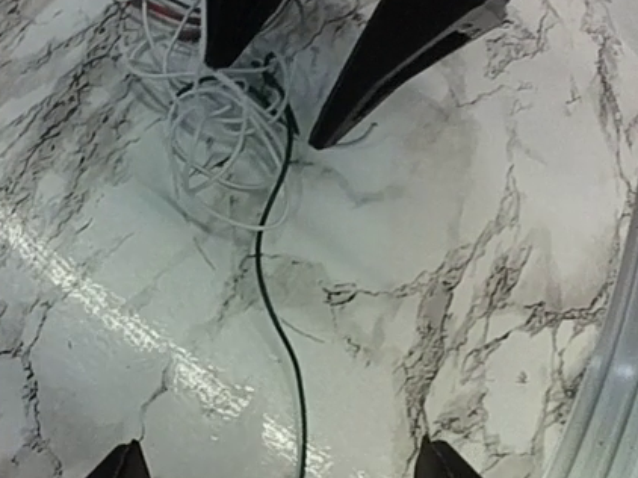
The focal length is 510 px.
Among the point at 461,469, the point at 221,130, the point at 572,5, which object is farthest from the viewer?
the point at 572,5

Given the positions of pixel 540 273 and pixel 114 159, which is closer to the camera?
pixel 114 159

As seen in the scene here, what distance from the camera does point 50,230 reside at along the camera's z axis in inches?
6.55

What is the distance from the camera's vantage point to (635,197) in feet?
0.885

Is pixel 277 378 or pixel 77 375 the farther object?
pixel 277 378

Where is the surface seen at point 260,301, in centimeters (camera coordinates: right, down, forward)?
(-2.1, 2.3, 18.5)

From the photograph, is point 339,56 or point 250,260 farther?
point 339,56

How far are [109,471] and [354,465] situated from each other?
0.120 metres

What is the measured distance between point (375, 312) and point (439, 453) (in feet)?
0.360

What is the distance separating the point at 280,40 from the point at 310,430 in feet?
0.541

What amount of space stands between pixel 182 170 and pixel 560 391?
19.5cm

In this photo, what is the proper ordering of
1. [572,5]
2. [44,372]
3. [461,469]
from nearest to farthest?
[461,469], [44,372], [572,5]

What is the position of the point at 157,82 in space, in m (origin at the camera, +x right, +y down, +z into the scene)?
(-0.065, -0.064, 0.194)

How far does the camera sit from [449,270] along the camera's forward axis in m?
0.213

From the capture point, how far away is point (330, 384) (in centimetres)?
18.4

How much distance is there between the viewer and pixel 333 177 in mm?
207

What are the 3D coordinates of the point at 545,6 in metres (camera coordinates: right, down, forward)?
(0.153, -0.150, 0.292)

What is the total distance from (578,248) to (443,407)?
4.45 inches

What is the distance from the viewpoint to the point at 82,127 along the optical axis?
179mm

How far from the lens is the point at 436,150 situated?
228mm

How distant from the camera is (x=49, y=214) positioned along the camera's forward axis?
16.7 centimetres

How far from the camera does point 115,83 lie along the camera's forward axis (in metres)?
0.188

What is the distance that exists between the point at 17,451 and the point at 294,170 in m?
0.149
